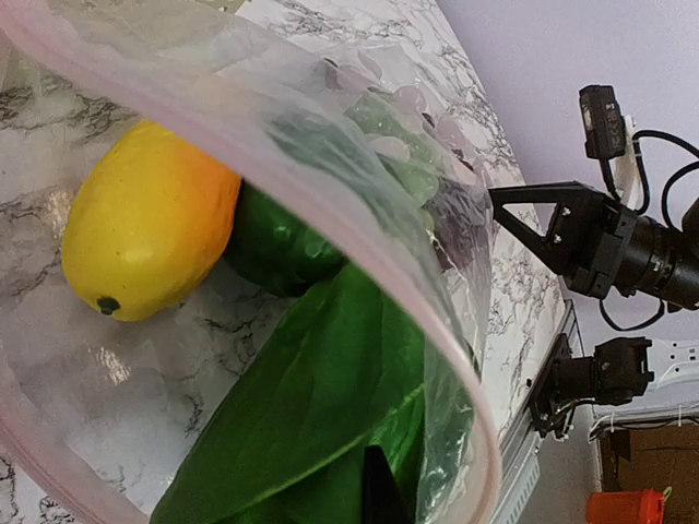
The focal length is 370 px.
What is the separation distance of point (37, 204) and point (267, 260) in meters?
0.121

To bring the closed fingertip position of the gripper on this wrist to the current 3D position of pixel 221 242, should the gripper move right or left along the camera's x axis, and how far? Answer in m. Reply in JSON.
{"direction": "left", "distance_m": 0.055}

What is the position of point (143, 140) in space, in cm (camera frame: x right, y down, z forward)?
(-7.9, -4.8, 11.6)

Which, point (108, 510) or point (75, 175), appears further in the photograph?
point (75, 175)

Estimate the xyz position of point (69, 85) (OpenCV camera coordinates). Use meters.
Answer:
(-0.161, -0.103, 0.146)

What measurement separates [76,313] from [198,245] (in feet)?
0.258

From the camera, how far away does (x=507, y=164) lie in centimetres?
54.9

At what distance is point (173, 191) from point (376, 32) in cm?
36.9

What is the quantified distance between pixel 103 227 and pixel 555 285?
64.5cm

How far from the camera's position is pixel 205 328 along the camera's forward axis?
0.181 metres

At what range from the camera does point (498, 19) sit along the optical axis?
54.0 centimetres

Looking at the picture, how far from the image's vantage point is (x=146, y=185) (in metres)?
0.112

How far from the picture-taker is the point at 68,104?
0.475 ft

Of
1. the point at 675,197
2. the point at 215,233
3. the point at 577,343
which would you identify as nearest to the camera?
the point at 215,233

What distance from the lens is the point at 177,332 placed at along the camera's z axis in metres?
0.170

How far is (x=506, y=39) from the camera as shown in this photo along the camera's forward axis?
0.548 metres

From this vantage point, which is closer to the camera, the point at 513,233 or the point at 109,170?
the point at 109,170

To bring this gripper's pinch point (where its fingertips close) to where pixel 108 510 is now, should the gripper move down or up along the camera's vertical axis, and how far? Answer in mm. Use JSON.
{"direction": "down", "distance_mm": 60}

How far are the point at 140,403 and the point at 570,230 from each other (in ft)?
0.910

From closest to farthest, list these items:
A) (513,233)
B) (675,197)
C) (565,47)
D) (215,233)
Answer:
(215,233) → (513,233) → (675,197) → (565,47)

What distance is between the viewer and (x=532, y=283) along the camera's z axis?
19.73 inches

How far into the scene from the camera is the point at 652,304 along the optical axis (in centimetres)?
52.4

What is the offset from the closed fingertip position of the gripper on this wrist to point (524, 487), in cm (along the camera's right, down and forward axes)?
(21.1, 22.0, 28.1)

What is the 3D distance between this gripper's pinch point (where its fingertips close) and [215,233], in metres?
0.095

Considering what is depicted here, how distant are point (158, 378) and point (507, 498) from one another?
0.388 metres

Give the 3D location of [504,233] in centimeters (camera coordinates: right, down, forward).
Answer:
(19.7, -4.9, 46.5)

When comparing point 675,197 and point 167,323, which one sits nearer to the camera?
point 167,323
